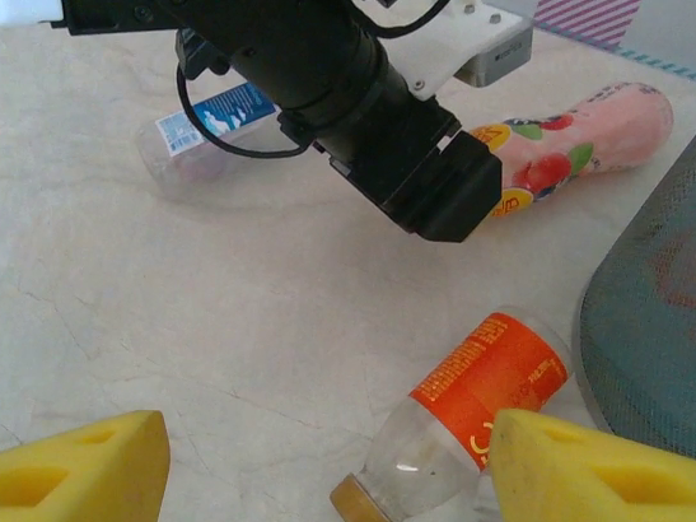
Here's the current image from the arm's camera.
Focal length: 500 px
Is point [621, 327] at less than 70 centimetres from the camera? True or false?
True
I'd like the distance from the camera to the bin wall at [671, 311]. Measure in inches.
9.3 inches
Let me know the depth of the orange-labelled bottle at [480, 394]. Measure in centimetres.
28.1 centimetres
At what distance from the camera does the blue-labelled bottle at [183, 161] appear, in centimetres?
38.2 centimetres
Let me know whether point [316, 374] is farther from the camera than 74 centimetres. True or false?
False
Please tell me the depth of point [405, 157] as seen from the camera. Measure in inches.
10.1 inches
